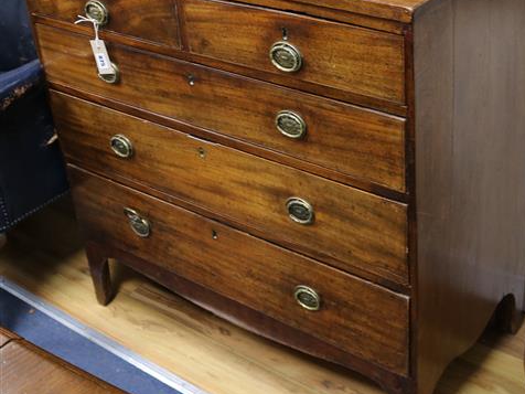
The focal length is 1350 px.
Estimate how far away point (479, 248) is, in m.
3.238
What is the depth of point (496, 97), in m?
3.081
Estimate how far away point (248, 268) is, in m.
3.278
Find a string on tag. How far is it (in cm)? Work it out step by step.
Pixel: (98, 50)
Edge pixels: (84, 16), (110, 82)
Size in the image = √((110 − 84)² + (82 − 16)²) = 71 px
Real size ≈ 17.0 cm
Distance from the camera = focal length × real size ÷ size in the image = 1350 × 17.0 ÷ 71 = 323.2 cm
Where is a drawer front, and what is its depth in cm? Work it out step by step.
Pixel: (236, 107)
Edge pixels: (41, 51), (402, 157)
Size in the image = √((402 − 41)² + (157 − 51)²) = 376 px
Real size ≈ 84.3 cm
Distance from the camera = focal length × real size ÷ size in the image = 1350 × 84.3 ÷ 376 = 302.7 cm
